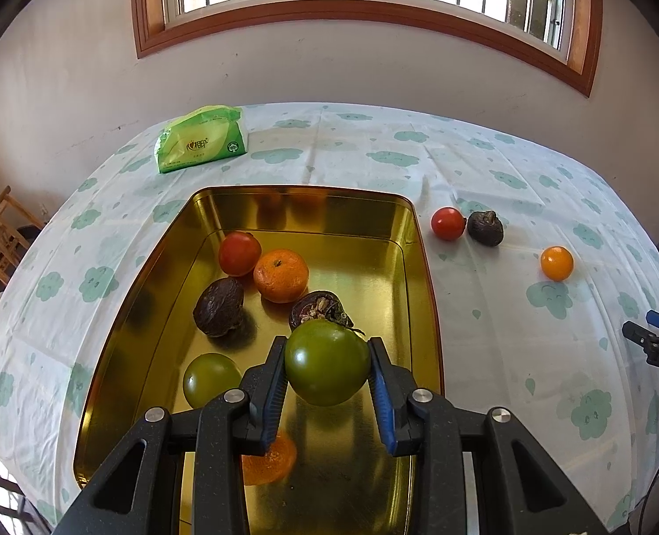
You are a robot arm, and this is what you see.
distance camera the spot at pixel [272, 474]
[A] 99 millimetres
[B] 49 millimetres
A
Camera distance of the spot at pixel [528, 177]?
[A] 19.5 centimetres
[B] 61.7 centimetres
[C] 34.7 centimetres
C
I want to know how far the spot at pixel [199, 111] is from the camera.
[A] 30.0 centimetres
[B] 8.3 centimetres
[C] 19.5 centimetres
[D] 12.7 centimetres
A
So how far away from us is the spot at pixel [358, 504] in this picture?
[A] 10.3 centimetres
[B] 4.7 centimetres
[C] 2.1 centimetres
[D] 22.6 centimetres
A
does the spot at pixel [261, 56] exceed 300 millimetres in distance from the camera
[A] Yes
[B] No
A
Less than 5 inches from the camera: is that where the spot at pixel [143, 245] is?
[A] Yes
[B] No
B
